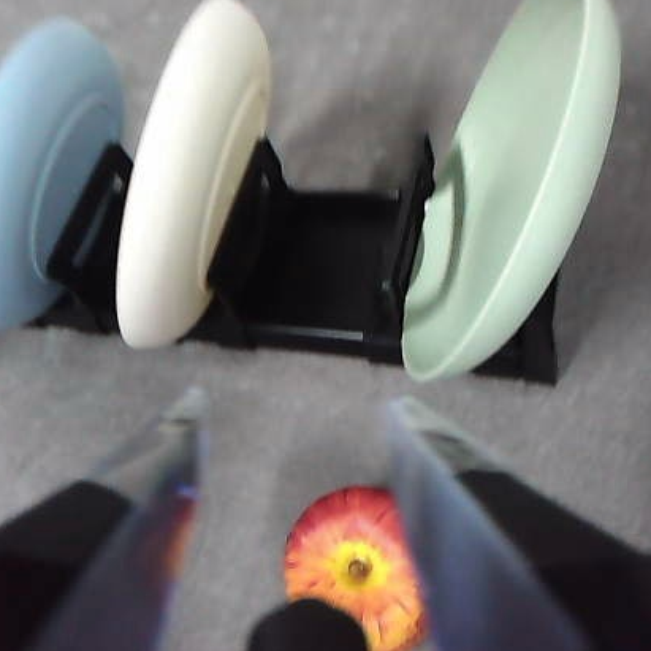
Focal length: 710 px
Compared with the jaws, the green plate at (518, 238) is off to the right.
With respect to the gripper tips, the lateral displacement of the blue plate at (48, 116) is 133 millimetres to the left.
In the gripper's forward direction, the gap from the tips to the green plate at (518, 238) measures 116 millimetres.
To bring the jaws onto the blue plate at (48, 116) vertically in the wrist view, the gripper should travel 14 millimetres up.
Along the gripper's pointing direction, the blue plate at (48, 116) lies ahead of the fingertips by 274 millimetres.
